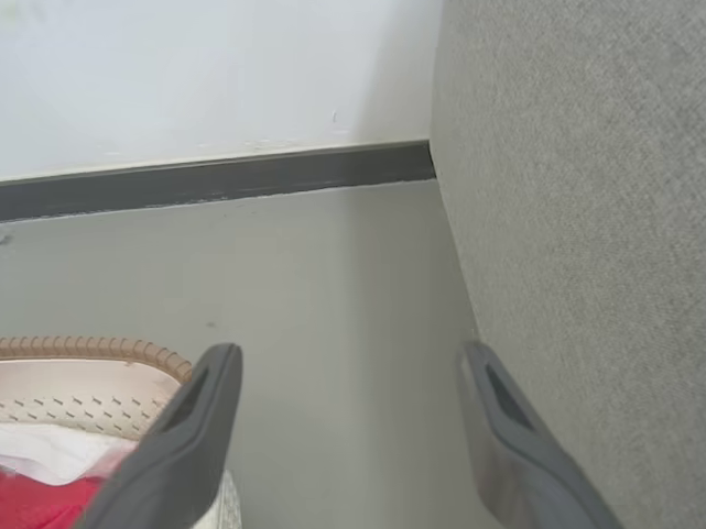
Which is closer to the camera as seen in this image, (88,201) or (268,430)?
(268,430)

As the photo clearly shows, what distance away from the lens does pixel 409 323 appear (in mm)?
463

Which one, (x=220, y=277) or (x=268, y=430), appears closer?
(x=268, y=430)

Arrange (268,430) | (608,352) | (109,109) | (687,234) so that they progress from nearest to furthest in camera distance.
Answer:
(687,234) < (608,352) < (268,430) < (109,109)

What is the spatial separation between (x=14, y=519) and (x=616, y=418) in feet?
0.99

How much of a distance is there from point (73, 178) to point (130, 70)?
141 mm

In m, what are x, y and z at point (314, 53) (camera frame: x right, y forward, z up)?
(-0.031, 0.482, 0.176)

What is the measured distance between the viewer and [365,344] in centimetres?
45.3

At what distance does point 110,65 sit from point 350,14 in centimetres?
20.7

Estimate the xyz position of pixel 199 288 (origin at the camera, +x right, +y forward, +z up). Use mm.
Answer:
(-142, 509, -23)

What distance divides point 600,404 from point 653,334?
0.115ft

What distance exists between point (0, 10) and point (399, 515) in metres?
0.49

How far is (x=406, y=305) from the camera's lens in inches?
18.74

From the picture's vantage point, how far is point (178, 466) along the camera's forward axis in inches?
3.01

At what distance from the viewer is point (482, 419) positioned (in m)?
0.09

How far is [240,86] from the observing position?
19.81 inches

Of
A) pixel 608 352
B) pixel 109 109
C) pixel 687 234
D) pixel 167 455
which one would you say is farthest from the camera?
pixel 109 109

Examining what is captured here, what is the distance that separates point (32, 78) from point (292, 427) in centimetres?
37.4

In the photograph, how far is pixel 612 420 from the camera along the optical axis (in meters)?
0.16

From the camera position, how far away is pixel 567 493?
0.07m

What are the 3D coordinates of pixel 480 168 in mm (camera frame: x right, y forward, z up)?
(69, 298, 51)

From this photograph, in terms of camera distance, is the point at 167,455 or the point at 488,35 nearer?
the point at 167,455

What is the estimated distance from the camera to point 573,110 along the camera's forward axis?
19.3 centimetres
